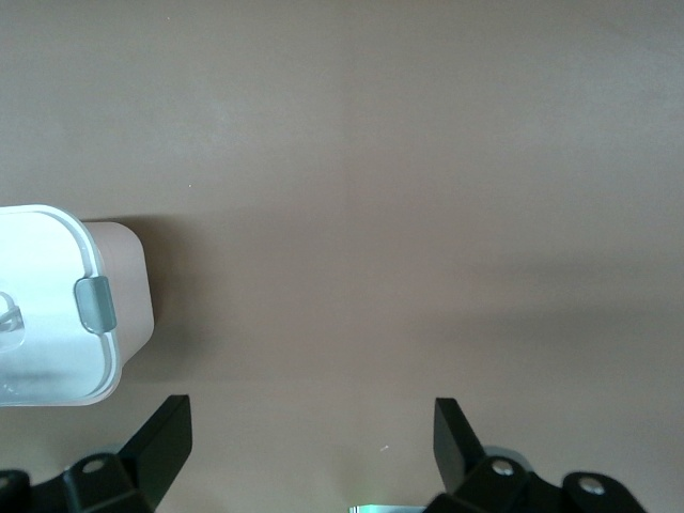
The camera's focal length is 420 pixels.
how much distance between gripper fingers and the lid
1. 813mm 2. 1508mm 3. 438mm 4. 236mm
3.
